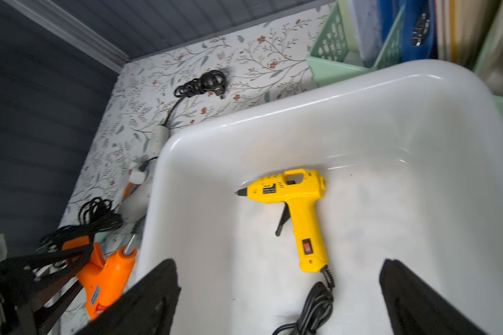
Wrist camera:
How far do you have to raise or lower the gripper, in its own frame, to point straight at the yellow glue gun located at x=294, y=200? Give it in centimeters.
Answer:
You'd move 8.6 cm down.
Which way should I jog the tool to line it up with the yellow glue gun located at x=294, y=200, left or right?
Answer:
Hmm, right.
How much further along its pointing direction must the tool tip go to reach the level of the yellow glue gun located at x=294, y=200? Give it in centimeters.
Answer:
Around 15.1 cm forward.
